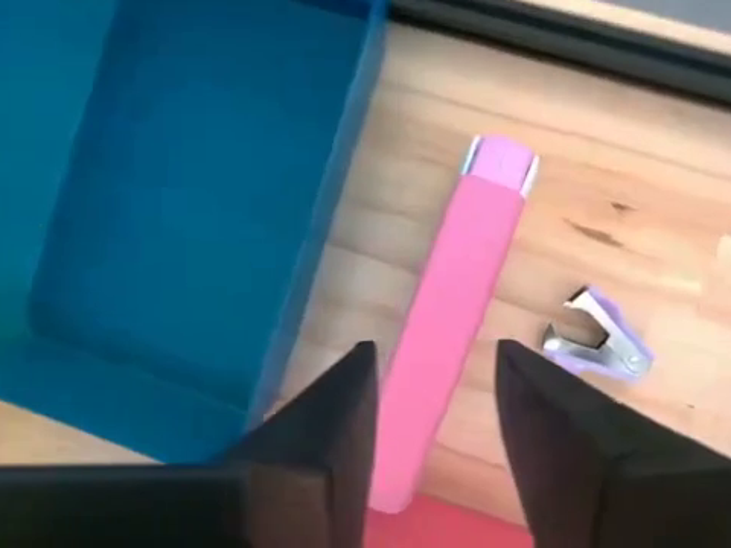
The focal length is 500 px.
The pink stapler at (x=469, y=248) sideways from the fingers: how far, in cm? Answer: Right: 2.5 cm
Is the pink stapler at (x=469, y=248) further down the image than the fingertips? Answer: No
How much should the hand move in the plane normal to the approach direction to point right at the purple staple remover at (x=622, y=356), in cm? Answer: Right: 10.8 cm / down: 7.2 cm
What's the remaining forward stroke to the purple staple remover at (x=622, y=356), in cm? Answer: Around 12.9 cm
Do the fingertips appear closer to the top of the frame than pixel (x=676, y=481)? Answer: Yes
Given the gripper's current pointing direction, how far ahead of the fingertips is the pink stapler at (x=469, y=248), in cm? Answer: Around 12.7 cm
